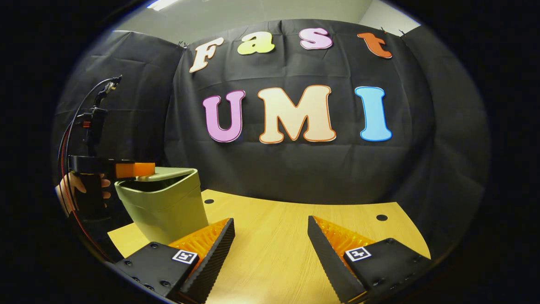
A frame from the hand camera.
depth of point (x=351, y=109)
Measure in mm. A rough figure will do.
606 millimeters

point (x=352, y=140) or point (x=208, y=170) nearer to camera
point (x=352, y=140)

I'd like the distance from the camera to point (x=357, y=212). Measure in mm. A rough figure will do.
551 millimeters

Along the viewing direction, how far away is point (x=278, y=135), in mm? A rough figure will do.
722 millimeters

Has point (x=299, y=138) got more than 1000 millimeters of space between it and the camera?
no

